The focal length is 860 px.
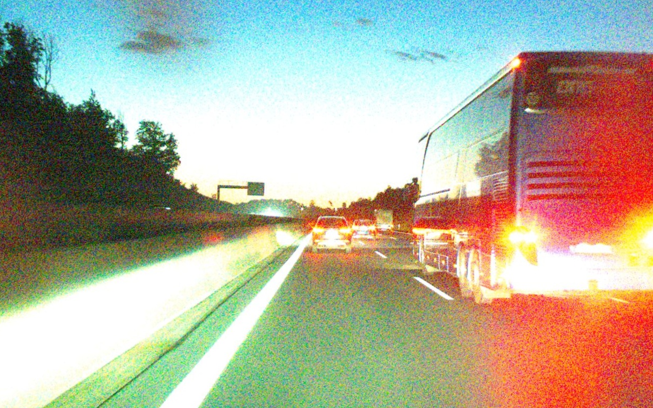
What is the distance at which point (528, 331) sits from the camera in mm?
11646

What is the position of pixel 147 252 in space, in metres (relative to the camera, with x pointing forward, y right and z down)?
(12.06, -2.50, 0.64)

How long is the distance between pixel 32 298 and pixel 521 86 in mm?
7998

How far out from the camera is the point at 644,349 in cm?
1019

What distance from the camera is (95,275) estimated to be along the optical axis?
929 cm

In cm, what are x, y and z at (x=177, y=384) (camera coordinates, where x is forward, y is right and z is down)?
(765, -132, 153)

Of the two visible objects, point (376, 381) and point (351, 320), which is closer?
point (376, 381)

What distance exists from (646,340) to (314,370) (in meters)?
4.87

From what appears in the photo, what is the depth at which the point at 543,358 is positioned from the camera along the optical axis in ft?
31.0

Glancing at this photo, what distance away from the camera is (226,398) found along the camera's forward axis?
7155mm

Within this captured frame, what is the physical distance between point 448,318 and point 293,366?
477 centimetres

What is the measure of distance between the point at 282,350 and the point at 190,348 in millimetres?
1035

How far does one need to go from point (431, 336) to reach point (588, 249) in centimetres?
265

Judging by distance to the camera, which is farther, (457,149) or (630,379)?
(457,149)

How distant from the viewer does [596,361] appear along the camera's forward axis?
30.2 feet

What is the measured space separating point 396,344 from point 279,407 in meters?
3.68

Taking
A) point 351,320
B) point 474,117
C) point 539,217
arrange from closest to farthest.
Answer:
point 539,217
point 351,320
point 474,117

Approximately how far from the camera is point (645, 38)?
12000 mm

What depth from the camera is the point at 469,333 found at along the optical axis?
11.5m

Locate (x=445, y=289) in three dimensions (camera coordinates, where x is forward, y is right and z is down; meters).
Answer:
(18.36, 2.55, 1.75)

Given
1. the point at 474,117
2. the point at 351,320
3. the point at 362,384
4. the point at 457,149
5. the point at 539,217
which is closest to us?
the point at 362,384

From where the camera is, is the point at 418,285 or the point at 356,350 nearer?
the point at 356,350

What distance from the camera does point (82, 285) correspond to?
8.80 m
